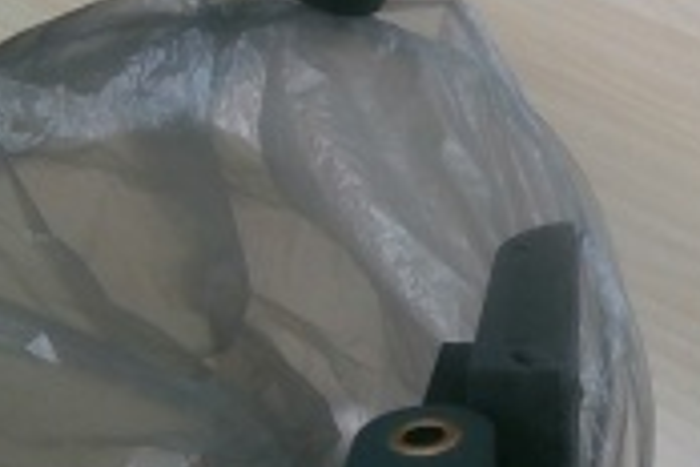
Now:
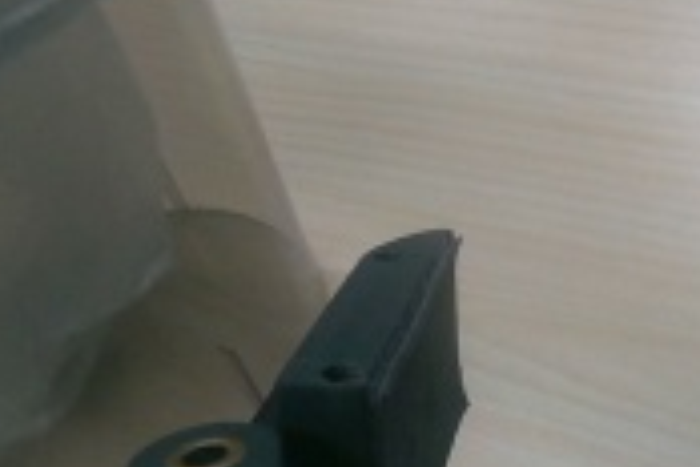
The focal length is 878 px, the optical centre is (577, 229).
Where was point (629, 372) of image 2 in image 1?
out of view
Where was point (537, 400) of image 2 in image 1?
out of view
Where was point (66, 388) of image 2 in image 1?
out of view
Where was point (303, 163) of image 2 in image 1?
hidden
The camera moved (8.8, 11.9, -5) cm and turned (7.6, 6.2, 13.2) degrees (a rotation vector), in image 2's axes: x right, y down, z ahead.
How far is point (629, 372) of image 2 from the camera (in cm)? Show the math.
Same point in image 1: out of view, so can't triangulate
Depth: about 25.9 cm
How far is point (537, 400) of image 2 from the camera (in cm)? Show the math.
Same point in image 1: out of view, so can't triangulate
Depth: about 25.6 cm
